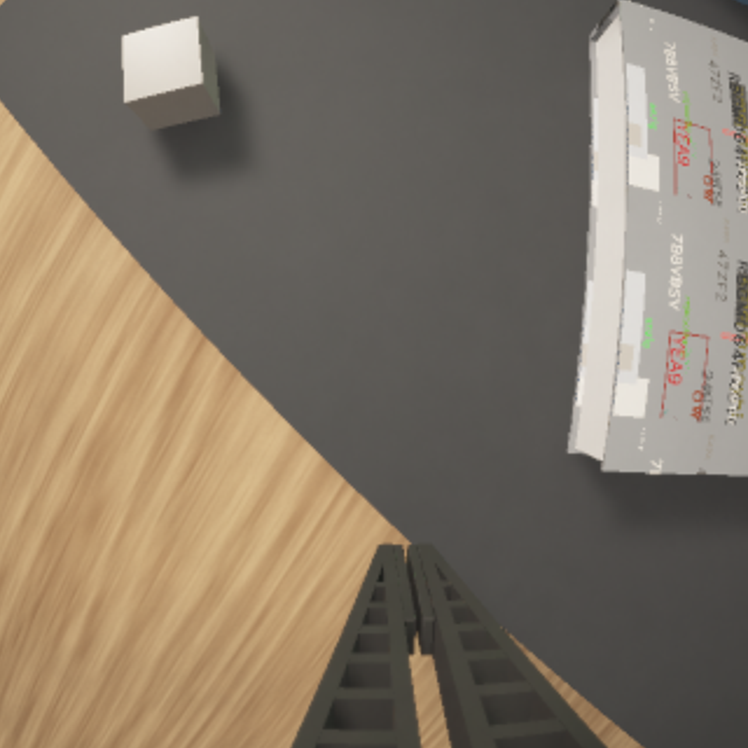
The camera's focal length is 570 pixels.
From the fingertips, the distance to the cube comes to 13.6 centimeters.
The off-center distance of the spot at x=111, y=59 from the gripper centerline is 8.8 centimeters left.
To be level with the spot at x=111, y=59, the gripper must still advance 0.9 centimeters.
